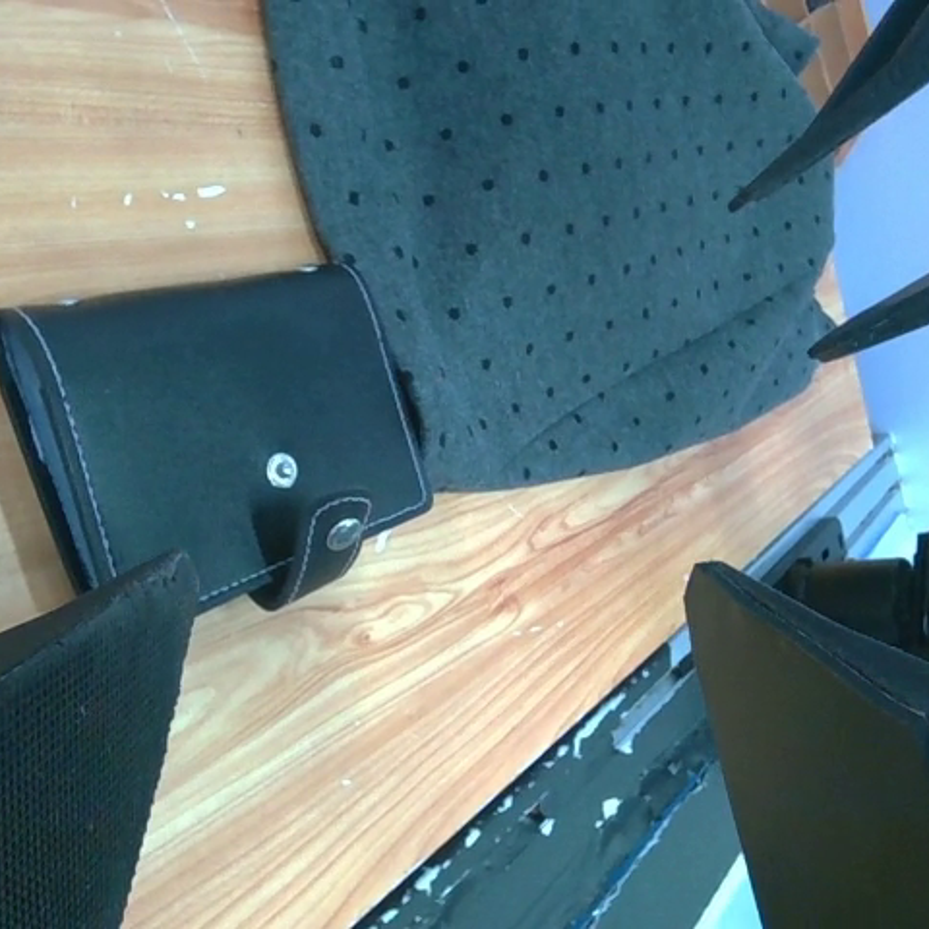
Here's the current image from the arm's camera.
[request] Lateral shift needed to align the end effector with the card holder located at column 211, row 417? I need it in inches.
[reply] 2 in left
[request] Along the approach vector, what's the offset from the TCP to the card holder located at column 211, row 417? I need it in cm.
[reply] 6 cm
